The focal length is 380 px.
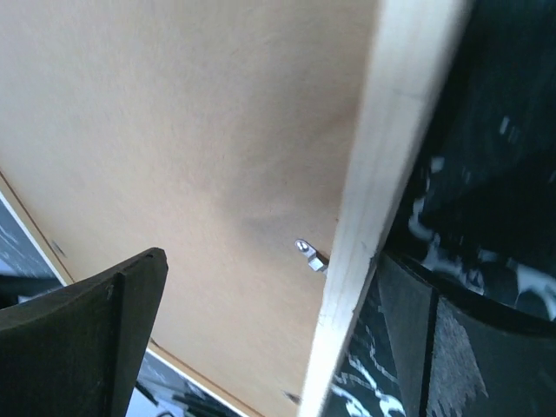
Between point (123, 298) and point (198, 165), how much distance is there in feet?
0.27

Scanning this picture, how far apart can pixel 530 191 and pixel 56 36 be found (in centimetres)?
20.1

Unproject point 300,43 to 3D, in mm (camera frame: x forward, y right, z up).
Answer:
(112, 7, 49)

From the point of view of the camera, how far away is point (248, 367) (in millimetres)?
342

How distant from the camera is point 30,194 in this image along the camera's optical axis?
35.0cm

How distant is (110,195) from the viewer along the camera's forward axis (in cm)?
25.5

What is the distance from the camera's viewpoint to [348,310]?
0.593 ft

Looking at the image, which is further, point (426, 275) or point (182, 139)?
point (182, 139)

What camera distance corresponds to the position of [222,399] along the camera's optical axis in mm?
491

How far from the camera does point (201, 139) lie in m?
0.17

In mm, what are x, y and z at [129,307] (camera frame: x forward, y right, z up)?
(115, -45, -30)

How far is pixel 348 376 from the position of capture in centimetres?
24.2

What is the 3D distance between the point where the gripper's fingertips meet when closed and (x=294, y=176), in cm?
3.3

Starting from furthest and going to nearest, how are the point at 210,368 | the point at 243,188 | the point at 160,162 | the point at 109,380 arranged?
the point at 210,368 > the point at 160,162 > the point at 243,188 > the point at 109,380

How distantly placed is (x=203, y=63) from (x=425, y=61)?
79mm

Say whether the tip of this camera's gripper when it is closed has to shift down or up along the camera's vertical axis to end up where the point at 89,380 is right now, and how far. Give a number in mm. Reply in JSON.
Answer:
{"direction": "down", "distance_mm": 23}

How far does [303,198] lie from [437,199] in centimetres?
5.3

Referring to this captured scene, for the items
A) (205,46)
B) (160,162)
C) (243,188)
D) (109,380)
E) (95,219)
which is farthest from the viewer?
(95,219)

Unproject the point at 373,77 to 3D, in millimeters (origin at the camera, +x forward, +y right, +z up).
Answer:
(104, 26, 36)

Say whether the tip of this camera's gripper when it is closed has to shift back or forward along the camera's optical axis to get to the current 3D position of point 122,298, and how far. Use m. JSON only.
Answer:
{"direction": "back", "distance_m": 0.039}

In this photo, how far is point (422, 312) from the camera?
9.9 centimetres

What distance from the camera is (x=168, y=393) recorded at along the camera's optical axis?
736mm

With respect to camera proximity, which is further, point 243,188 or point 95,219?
point 95,219

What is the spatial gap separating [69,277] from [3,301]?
0.07m

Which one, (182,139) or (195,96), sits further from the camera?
(182,139)

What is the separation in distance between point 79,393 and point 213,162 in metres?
0.11

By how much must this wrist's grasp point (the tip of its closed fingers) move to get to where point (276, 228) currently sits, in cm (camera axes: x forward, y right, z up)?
(2.9, 0.3, 1.0)
